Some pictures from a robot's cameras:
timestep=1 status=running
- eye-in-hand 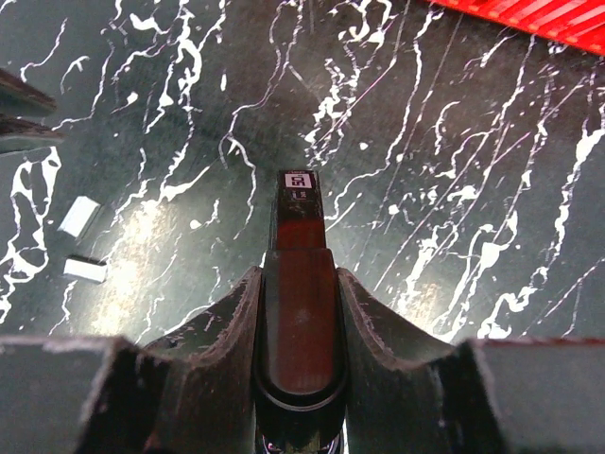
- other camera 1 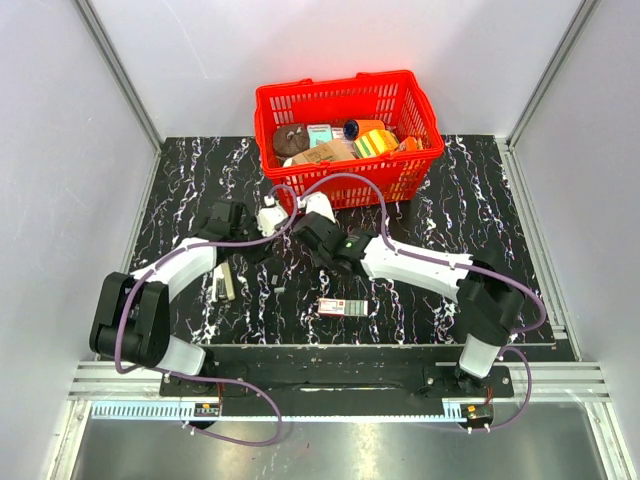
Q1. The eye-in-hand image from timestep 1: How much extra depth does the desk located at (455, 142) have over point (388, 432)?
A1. 192 millimeters

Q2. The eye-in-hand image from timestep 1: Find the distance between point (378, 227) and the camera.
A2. 259 millimeters

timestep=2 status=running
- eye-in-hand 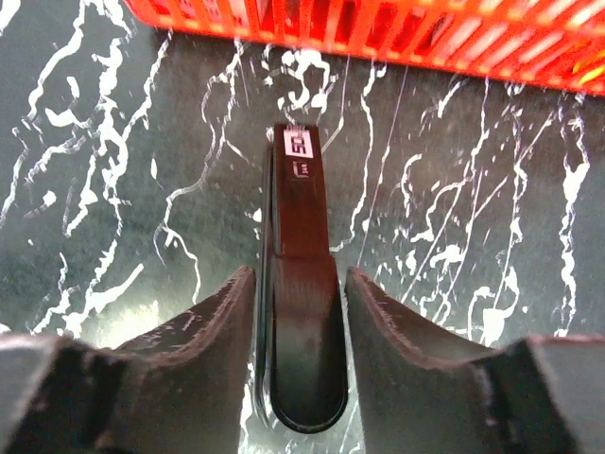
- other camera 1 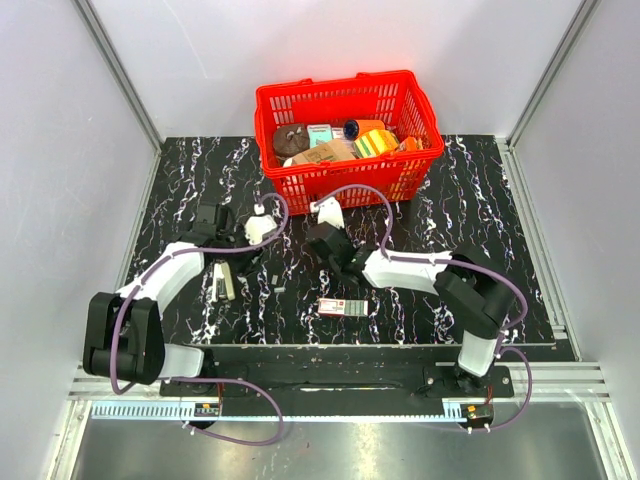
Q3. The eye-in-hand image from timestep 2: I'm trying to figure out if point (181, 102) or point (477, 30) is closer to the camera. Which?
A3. point (477, 30)

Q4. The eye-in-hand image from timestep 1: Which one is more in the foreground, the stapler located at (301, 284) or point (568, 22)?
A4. the stapler located at (301, 284)

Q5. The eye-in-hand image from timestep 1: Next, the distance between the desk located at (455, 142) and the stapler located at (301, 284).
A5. 184 millimeters

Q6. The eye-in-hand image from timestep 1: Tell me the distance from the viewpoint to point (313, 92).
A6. 249 millimeters

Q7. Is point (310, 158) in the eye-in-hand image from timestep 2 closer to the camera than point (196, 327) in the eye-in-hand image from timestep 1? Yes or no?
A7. no

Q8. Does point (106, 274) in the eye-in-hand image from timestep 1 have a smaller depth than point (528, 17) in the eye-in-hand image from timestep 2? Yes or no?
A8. no

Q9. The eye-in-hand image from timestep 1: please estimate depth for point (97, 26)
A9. 232 millimeters

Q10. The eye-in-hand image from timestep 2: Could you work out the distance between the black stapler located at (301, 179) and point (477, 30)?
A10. 120 millimeters

